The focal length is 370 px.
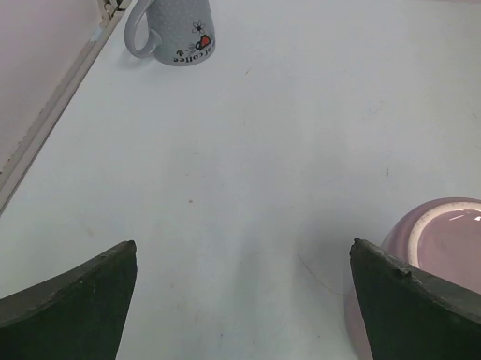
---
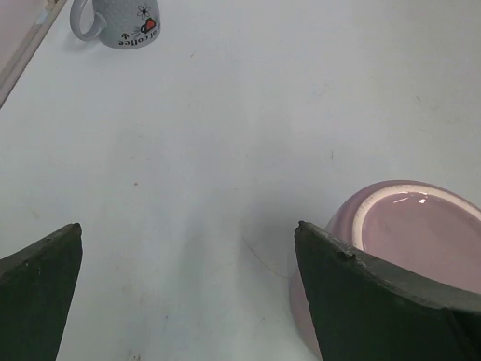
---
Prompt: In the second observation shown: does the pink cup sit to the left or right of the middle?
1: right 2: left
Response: 1

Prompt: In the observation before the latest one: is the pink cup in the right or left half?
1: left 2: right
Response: 2

